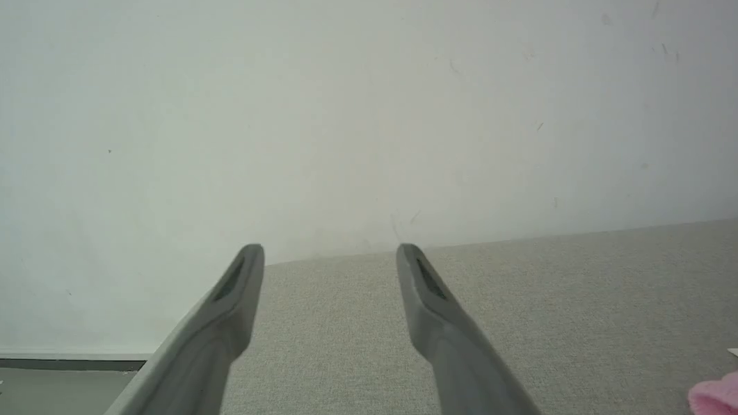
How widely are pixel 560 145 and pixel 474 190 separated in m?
0.133

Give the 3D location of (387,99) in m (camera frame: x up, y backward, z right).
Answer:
(0.152, -0.485, 0.025)

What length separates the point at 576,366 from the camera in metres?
0.254

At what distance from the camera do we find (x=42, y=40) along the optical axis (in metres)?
0.480

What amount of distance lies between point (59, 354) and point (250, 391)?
35.45 inches

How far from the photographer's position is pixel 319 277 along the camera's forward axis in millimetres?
456

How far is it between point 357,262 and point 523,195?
27.8 cm

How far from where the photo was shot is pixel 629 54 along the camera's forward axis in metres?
0.455

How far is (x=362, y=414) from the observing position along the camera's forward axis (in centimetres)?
25.1

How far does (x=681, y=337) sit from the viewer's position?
25.6 centimetres

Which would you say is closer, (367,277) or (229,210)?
(367,277)

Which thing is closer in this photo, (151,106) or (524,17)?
(524,17)

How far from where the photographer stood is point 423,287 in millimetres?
85

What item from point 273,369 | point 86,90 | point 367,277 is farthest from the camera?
point 86,90

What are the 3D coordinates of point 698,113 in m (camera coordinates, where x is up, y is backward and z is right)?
(0.129, -0.480, 0.451)

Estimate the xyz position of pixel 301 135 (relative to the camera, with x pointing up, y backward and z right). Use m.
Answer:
(0.109, -0.514, -0.103)

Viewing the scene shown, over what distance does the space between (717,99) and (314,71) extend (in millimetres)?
551

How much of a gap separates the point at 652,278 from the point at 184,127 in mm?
619

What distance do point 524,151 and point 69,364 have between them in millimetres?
1191

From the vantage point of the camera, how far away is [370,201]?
55.6 cm

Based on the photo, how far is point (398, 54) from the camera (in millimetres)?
460

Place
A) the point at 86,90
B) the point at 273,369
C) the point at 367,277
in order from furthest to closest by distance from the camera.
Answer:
the point at 86,90 → the point at 367,277 → the point at 273,369

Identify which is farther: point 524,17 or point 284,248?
point 284,248
